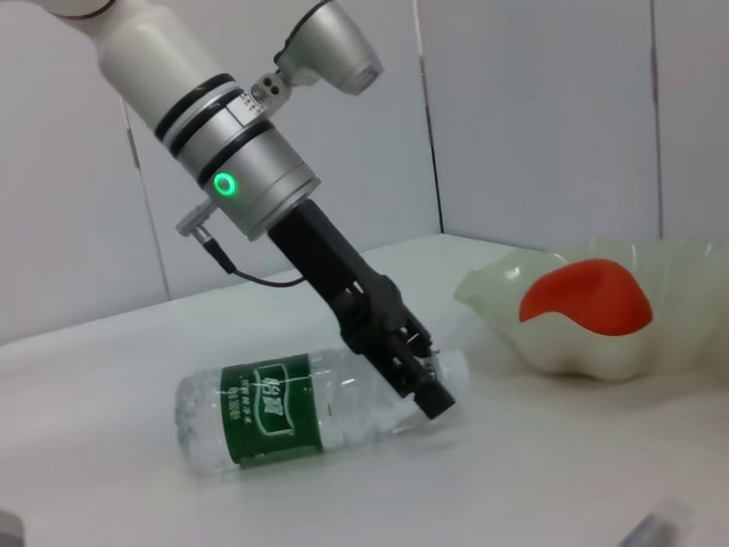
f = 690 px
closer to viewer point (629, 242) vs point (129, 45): point (129, 45)
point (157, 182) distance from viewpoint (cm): 85
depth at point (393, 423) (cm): 43
